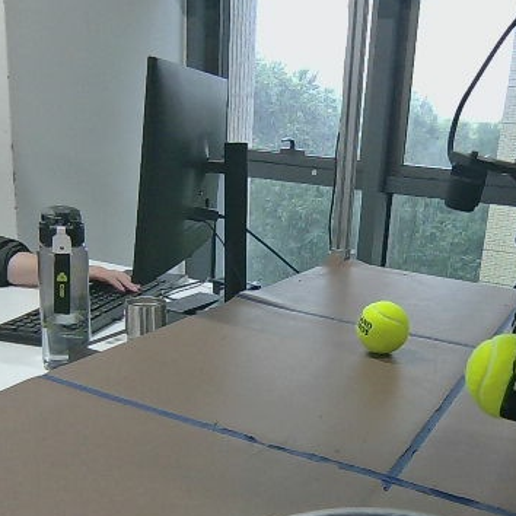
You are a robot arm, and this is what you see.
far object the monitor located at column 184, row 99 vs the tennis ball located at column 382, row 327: the monitor
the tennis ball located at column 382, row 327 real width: 6.7 centimetres
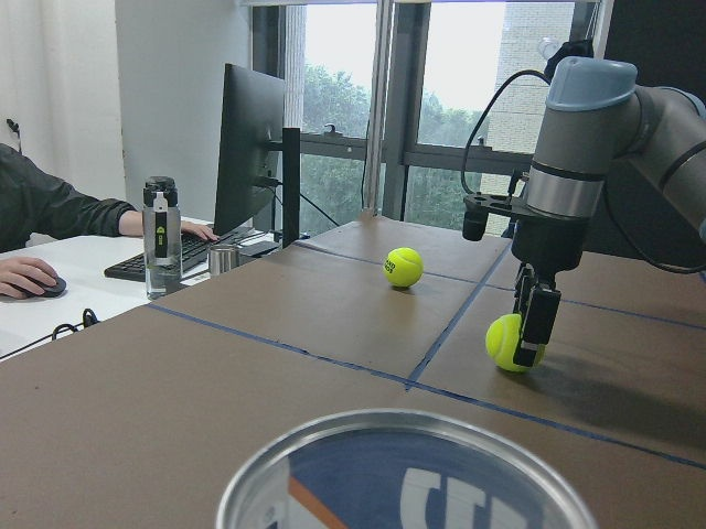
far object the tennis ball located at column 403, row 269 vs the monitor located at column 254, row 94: the monitor
